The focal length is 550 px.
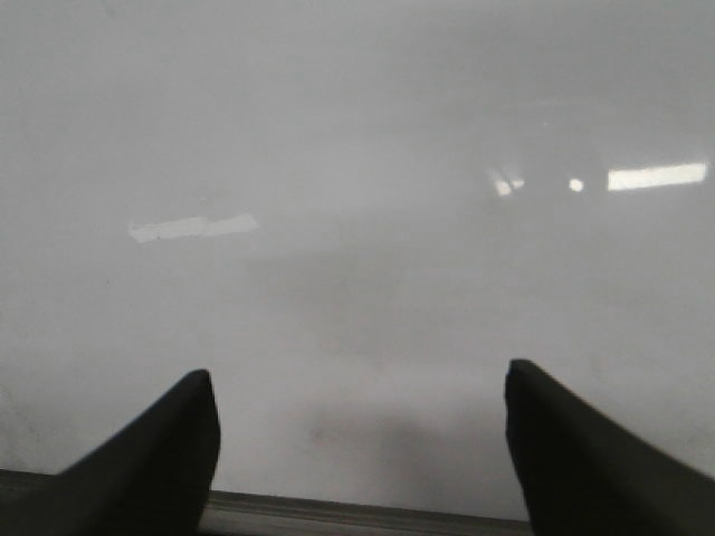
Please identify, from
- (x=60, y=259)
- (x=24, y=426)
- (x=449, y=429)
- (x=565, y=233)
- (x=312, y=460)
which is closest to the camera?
(x=565, y=233)

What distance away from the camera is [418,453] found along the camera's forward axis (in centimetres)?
21.6

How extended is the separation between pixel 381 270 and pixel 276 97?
0.08 m

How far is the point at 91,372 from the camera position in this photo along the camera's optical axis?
0.26 meters

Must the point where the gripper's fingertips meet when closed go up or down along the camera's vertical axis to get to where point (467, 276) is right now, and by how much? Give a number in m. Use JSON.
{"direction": "up", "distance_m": 0.025}

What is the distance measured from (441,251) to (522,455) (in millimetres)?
100

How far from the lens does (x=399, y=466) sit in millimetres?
220

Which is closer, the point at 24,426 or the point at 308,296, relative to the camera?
the point at 308,296

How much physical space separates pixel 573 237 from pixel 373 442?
112 millimetres

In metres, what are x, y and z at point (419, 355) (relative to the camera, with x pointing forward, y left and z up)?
(0.206, -0.022, -0.037)

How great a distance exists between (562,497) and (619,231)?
115mm

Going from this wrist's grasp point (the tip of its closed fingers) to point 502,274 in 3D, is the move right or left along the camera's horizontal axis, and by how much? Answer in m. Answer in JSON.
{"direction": "right", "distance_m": 0.049}

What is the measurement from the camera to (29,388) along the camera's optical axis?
0.28 metres

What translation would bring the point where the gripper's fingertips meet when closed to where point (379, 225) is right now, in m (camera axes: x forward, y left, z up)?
(0.086, -0.006, 0.043)

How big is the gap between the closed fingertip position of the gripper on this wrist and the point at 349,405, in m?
0.11

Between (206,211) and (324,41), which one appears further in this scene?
(206,211)

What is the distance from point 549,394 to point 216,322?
0.16 meters

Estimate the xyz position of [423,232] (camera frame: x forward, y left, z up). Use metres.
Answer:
(0.199, -0.023, 0.009)

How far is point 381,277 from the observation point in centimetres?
20.5

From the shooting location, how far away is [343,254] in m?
0.21

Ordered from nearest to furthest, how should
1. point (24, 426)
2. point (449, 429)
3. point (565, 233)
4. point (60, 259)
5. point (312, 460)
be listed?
1. point (565, 233)
2. point (449, 429)
3. point (312, 460)
4. point (60, 259)
5. point (24, 426)

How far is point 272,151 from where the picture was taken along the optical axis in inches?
8.29

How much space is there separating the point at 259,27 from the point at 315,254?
0.09m

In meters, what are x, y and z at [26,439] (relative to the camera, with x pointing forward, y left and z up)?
(0.286, 0.174, -0.095)

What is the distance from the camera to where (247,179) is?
0.21 metres

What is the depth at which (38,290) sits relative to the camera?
263 millimetres

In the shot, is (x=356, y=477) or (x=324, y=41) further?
(x=356, y=477)
